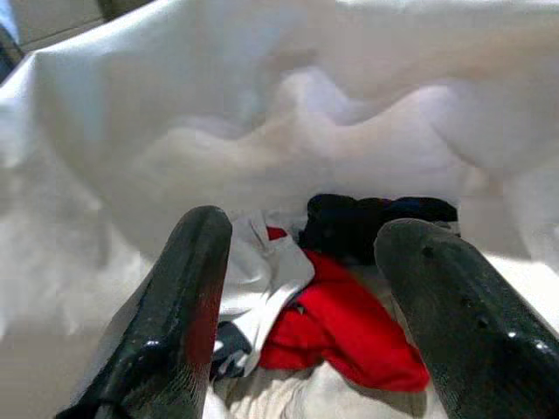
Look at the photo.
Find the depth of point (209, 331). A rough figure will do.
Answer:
0.08 m.
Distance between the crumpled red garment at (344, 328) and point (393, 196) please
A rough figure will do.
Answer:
0.15 m.
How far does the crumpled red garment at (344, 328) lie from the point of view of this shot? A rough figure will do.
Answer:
0.34 m.
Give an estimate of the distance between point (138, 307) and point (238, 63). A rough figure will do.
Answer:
0.24 m.
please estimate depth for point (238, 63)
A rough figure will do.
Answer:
0.26 m.
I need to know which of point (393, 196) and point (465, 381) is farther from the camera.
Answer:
Point (393, 196).
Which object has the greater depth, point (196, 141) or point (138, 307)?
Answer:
Point (196, 141).
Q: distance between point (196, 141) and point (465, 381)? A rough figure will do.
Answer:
0.29 m.
